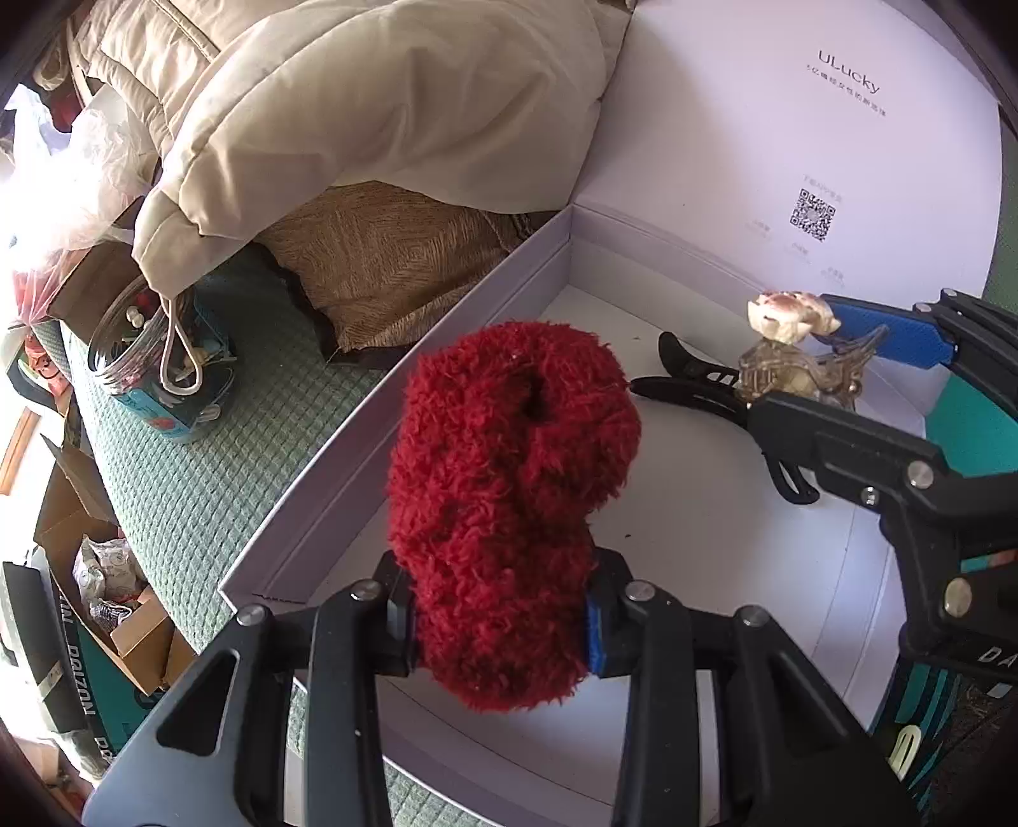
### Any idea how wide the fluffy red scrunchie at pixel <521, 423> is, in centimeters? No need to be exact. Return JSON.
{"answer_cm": 5}

